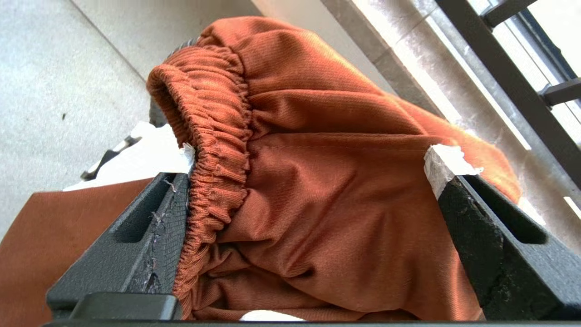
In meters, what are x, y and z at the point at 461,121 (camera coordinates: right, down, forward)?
(0.224, -0.060, 0.386)

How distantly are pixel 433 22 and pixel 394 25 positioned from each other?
5.1 cm

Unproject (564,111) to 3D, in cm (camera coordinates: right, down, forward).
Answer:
(34.1, -6.8, 36.5)

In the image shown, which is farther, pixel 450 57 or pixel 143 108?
pixel 143 108

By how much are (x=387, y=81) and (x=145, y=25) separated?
451 mm

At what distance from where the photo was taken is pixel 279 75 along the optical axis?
0.435 ft

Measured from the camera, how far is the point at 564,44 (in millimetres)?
331

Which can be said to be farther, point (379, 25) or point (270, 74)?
point (379, 25)

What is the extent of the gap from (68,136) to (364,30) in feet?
1.68

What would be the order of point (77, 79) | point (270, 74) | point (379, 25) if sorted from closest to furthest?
point (270, 74), point (379, 25), point (77, 79)

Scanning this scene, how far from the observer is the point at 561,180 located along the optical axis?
0.40 meters

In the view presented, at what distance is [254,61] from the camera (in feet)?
0.44

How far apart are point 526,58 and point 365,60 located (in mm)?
202

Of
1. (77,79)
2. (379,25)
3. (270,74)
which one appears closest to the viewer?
(270,74)

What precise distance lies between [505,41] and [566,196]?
0.23m

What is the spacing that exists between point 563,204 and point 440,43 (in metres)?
0.28

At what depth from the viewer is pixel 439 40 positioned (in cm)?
37.2

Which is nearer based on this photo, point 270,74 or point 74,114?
point 270,74

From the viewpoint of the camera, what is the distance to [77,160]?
0.50 meters

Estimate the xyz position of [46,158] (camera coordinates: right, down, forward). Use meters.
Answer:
(-0.413, -0.013, 0.485)

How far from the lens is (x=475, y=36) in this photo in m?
0.37

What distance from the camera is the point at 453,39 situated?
1.232 ft

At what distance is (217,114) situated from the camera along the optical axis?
0.394ft
